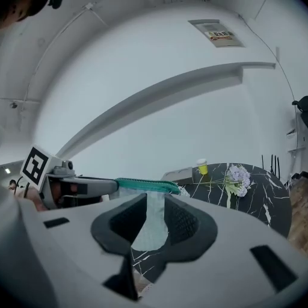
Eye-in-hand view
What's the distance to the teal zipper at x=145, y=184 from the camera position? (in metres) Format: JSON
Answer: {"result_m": 0.166}
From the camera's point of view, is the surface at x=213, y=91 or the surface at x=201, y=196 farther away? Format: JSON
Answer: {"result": "surface at x=213, y=91"}
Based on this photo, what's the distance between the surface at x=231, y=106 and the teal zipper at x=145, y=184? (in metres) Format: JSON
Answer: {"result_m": 0.985}
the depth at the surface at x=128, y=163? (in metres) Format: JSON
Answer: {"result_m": 0.923}
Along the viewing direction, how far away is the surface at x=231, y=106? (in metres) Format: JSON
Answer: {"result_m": 0.616}
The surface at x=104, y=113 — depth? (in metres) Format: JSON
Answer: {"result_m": 0.747}
